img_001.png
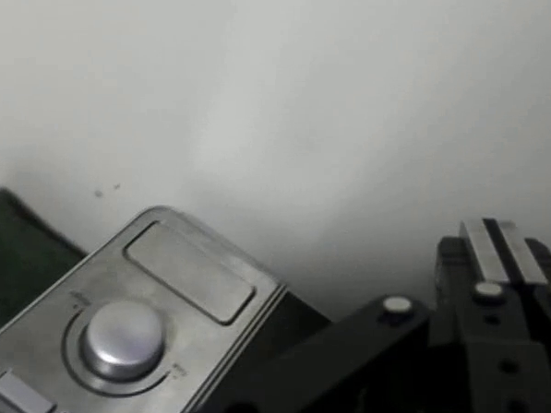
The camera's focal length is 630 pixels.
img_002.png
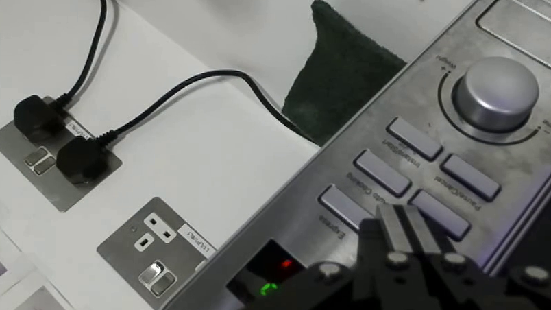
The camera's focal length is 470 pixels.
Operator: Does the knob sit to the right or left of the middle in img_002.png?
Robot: right
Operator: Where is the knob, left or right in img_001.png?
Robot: left
